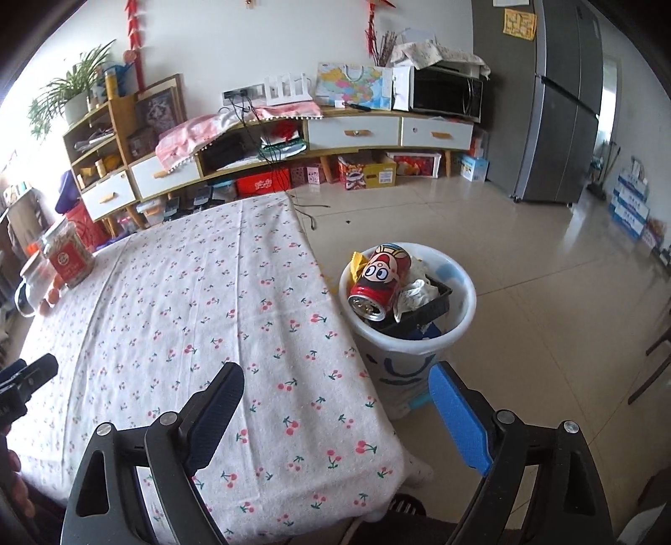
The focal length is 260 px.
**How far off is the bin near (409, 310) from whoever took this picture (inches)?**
12.2 inches

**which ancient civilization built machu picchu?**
the inca

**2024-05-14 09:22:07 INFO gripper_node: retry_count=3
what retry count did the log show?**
3 retries

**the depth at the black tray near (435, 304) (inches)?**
12.3 inches

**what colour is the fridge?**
the fridge is dark grey.

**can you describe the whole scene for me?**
it's a home interior with a cloth-covered table in front and an open trash bin beside it. along the back wall there's a long low cabinet with a microwave and assorted items on it, and a tall fridge stands to the right. two black gripper arms reach in from the bottom of the view.

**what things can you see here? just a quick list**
table, trash bin, can, glass jars, fridge, microwave, potted plant, boxes

